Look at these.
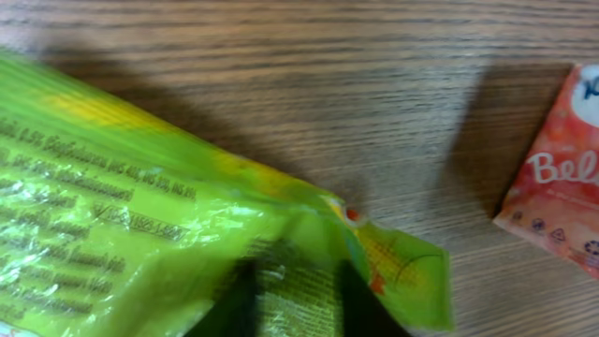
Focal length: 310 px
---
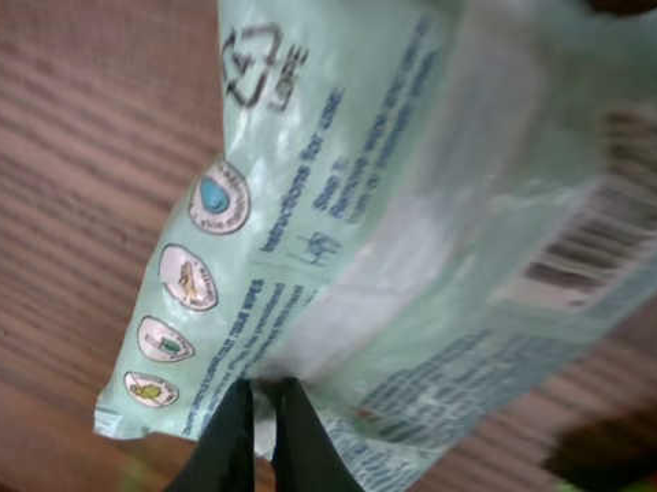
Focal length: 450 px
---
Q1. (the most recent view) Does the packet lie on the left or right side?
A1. Right.

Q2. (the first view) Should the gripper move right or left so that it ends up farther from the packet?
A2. Left.

